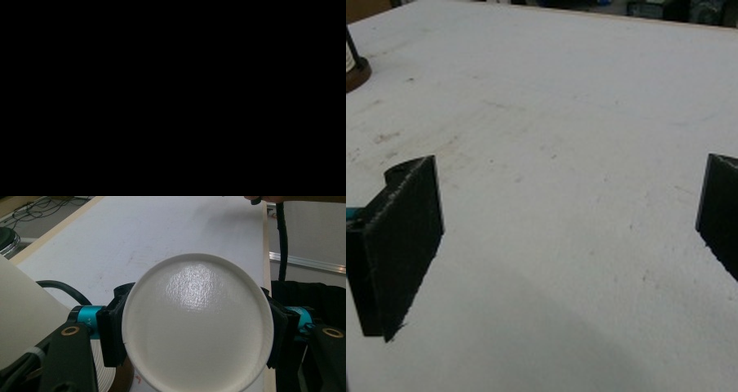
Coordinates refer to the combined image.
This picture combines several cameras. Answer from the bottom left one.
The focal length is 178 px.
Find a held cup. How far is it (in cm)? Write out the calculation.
Pixel: (196, 327)
Edge pixels: (122, 322), (272, 322)
Size in pixels = 272 - 122 = 150 px
Actual size ≈ 6.3 cm
Distance from the camera = focal length · actual size / size in pixels = 178 · 6.3 / 150 = 7.5 cm
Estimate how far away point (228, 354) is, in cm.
7.3
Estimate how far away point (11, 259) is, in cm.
40.3
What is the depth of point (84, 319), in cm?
8.0
